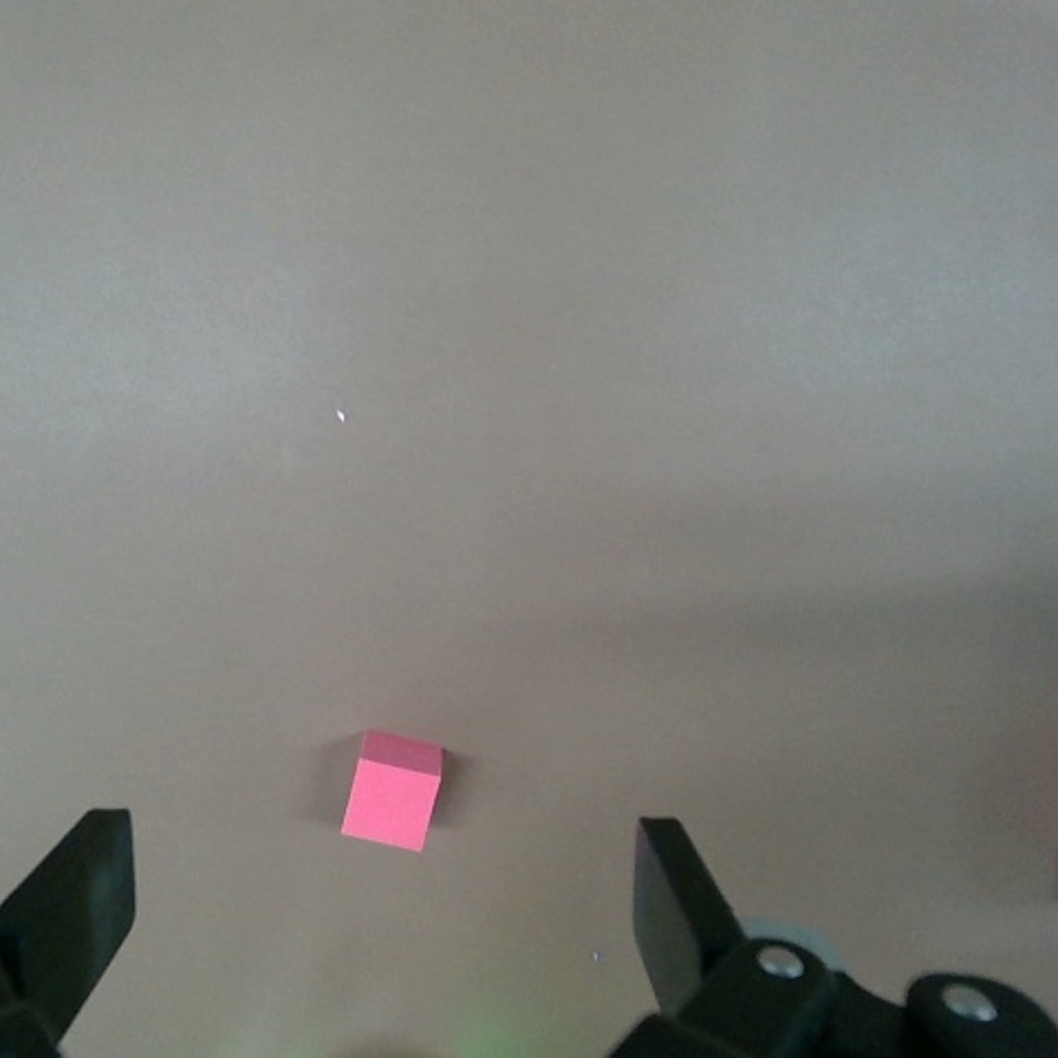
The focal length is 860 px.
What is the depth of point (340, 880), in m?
0.684
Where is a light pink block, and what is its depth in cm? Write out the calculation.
Position in the image: (400, 770)
Edge pixels: (382, 843), (406, 740)
Apparent size = sqrt((406 - 382)^2 + (843 - 740)^2) = 106 px
Actual size: about 7.6 cm
Depth = focal length * actual size / apparent size = 860 * 7.6 / 106 = 61.7 cm
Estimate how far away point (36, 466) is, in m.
0.632
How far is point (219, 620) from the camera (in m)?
0.651
